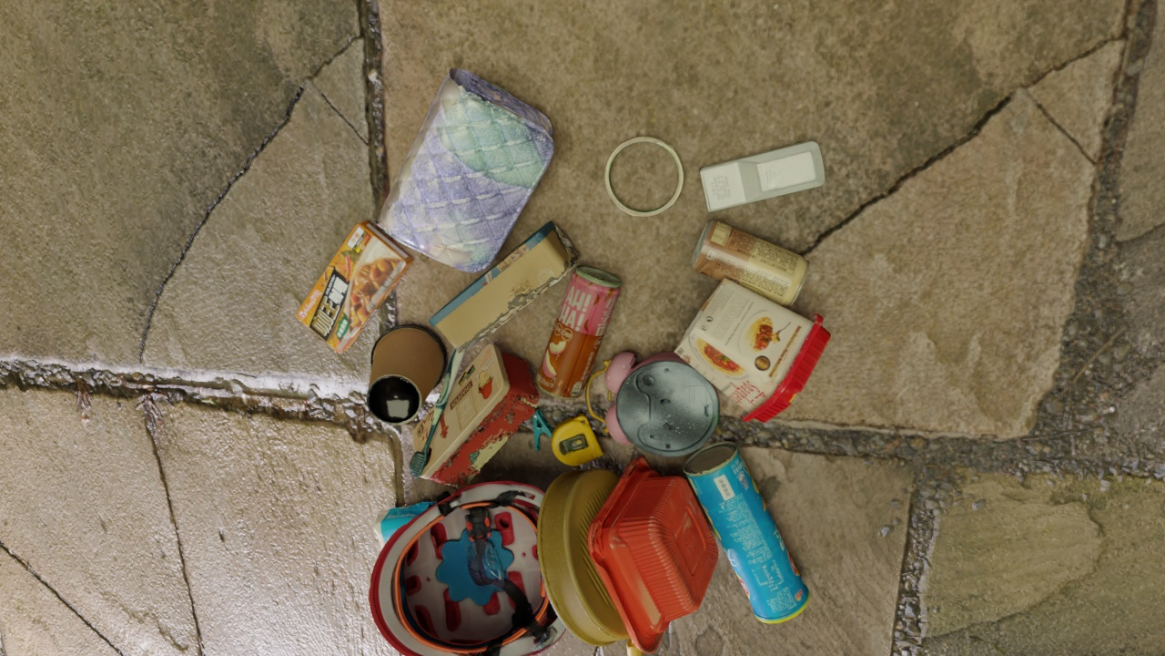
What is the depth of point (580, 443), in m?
0.992
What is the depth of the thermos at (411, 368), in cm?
97.5
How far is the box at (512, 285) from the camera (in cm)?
94.0
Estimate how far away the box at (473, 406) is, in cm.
99.2
